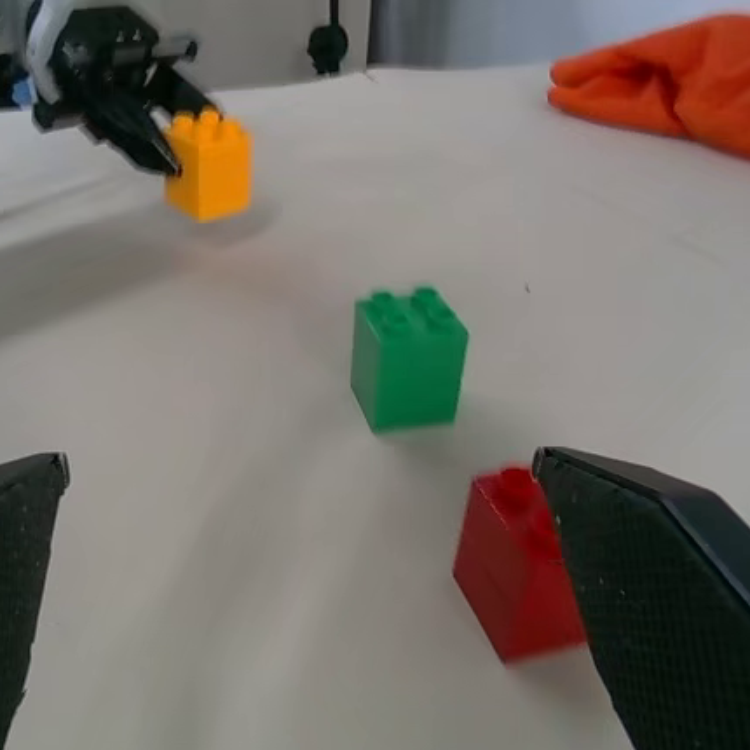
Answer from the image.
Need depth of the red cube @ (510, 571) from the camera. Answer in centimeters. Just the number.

16.3

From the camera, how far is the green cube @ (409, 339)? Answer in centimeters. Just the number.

22.6

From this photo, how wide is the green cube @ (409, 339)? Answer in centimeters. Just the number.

4.0

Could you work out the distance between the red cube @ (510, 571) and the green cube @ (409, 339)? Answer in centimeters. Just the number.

8.9

